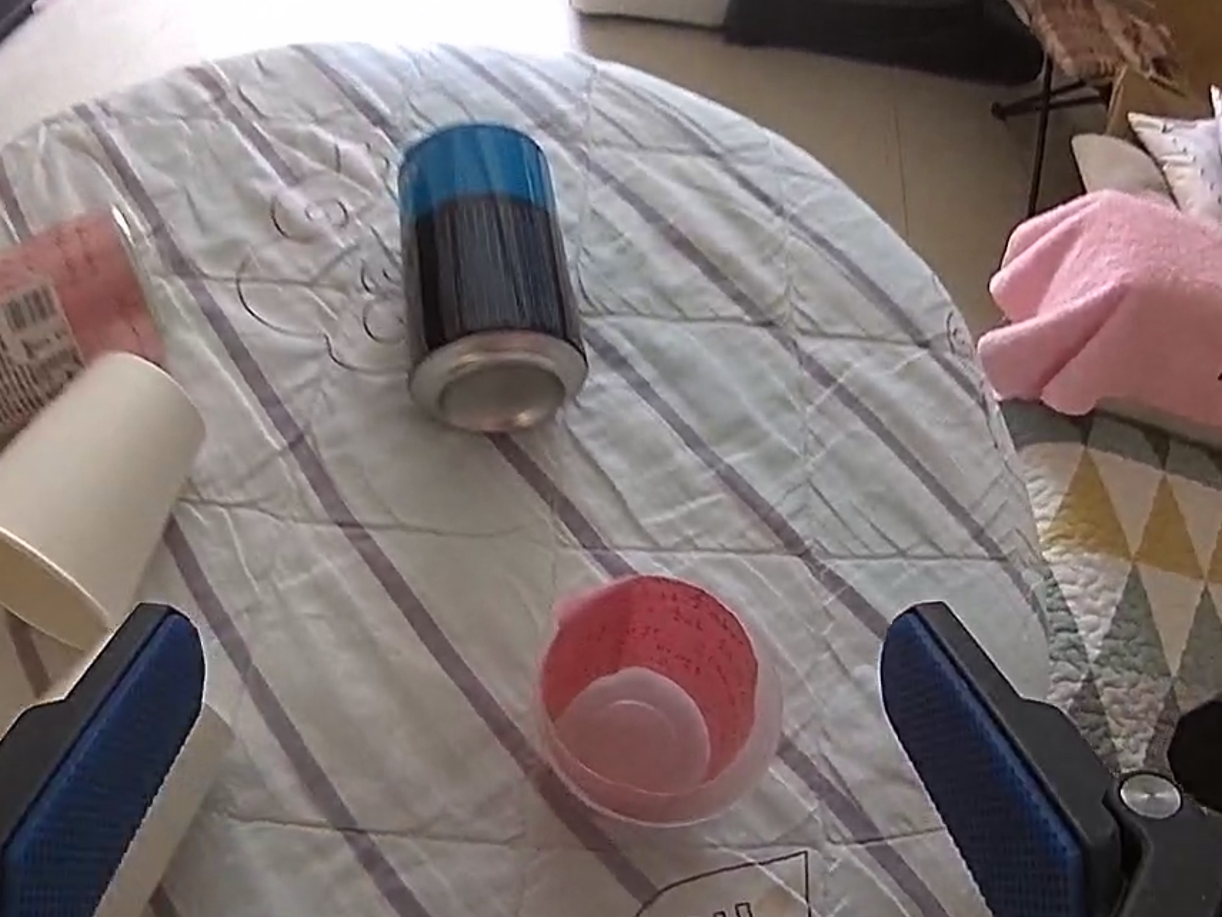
Would the green-pink can at [0, 340] have to move rightward in the picture to reach its centre?
Answer: yes
If objects were handed over in order from the top of the image to the bottom, which of the pink translucent measuring cup or the green-pink can at [0, 340] would be handed over last?
Answer: the pink translucent measuring cup
If someone at the camera is told to take the rightmost of the two, which do they pick, the pink translucent measuring cup or the green-pink can at [0, 340]?
Answer: the pink translucent measuring cup
